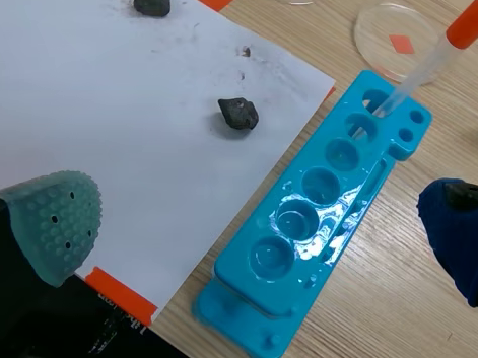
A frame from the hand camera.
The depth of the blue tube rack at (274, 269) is 17cm.
